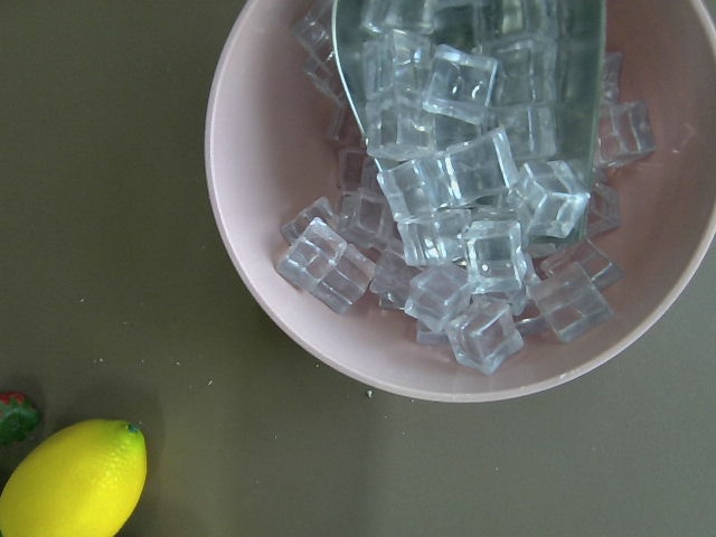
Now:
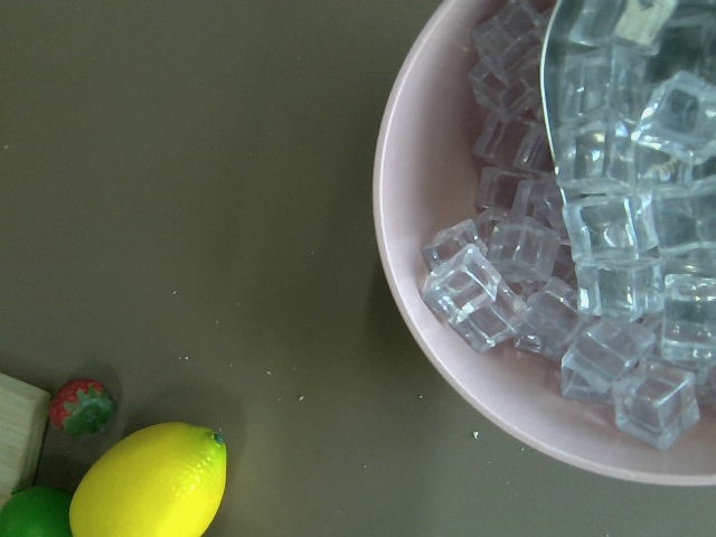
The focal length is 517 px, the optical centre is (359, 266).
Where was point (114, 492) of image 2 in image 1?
[34, 488]
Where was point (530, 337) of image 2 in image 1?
[388, 295]
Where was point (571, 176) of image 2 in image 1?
[379, 146]
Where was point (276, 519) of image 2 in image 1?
[202, 498]
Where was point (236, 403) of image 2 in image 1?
[152, 395]
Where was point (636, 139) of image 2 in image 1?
[426, 108]
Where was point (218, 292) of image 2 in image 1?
[122, 295]
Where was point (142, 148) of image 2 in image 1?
[35, 169]
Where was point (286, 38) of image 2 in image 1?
[154, 52]
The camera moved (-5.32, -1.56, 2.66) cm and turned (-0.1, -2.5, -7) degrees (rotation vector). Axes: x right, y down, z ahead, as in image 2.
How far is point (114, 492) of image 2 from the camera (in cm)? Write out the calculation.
Match in image 1: (34, 488)
Lens distortion: small
Corrected for the turn = (34, 488) rotated by (0.1, 2.5, 7) degrees = (41, 442)
Parallax in x = 41 - 114 = -73 px
Pixels from centre = 41 - 359 = -318 px
Depth = (focal length * move right - pixels from centre * move ahead) / parallax = (517 * (-5.32) - (-318) * 2.66) / (-73) = (-2750.44 - (-845.88)) / (-73) = -1904.56 / (-73) = 26.1 cm
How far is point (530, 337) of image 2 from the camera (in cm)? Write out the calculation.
Match in image 1: (388, 295)
Lens distortion: small
Corrected for the turn = (388, 295) rotated by (0.1, 2.5, 7) degrees = (407, 299)
Parallax in x = 407 - 530 = -123 px
Pixels from centre = 407 - 359 = 48 px
Depth = (focal length * move right - pixels from centre * move ahead) / parallax = (517 * (-5.32) - 48 * 2.66) / (-123) = (-2750.44 - 127.68) / (-123) = -2878.12 / (-123) = 23.4 cm
